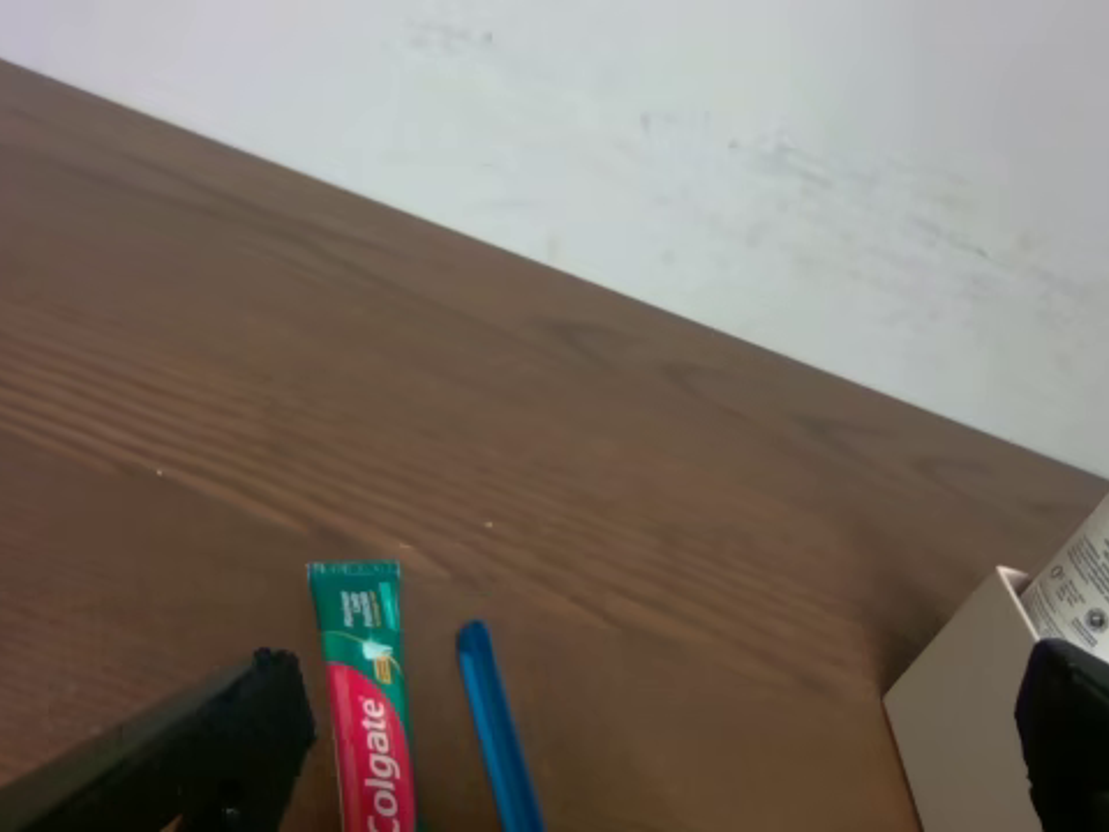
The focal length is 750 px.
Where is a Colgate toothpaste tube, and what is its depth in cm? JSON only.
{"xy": [354, 588], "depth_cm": 28.3}
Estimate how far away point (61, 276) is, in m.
0.380
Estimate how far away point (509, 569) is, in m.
0.334
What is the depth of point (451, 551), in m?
0.330
